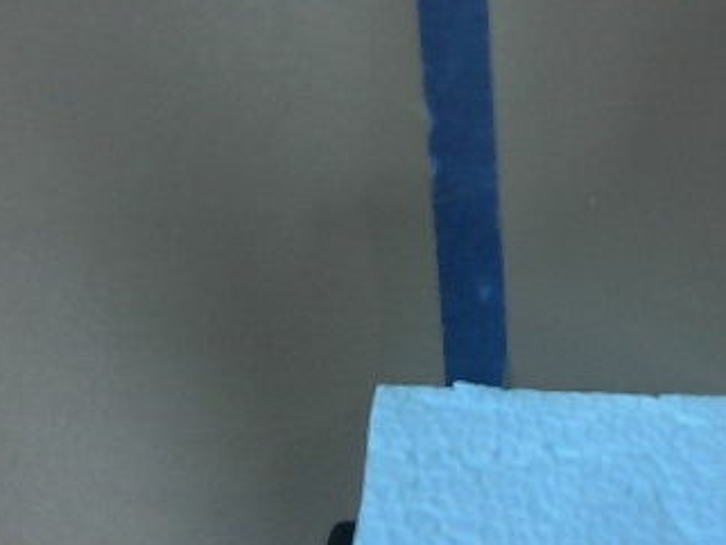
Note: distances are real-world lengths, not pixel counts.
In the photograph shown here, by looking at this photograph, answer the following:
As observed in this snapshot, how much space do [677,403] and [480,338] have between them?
3.2 centimetres

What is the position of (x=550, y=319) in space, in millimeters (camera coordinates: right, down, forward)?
(29, 7, 161)

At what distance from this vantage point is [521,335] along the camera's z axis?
0.533 feet

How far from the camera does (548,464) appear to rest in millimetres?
152

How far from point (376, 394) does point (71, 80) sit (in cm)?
6.5

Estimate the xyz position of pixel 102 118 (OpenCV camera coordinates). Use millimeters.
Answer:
(-38, -22, 156)

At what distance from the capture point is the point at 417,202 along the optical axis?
15.6 centimetres

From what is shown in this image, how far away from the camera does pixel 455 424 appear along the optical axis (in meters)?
0.160

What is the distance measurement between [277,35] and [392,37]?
0.016 meters

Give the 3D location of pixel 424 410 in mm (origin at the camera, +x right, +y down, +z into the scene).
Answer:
(9, 21, 162)

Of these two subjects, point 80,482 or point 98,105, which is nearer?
point 98,105

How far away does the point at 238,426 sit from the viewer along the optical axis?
0.175 meters

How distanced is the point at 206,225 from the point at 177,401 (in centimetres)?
3.1

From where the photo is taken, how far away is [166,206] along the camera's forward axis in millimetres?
161

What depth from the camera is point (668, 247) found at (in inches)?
6.05

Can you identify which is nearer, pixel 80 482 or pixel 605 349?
pixel 605 349

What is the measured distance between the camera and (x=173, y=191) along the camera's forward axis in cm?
16.0

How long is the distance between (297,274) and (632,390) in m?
0.056

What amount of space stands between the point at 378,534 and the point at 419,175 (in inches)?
1.99

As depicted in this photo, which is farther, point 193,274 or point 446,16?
point 193,274

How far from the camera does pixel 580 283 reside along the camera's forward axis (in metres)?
0.158
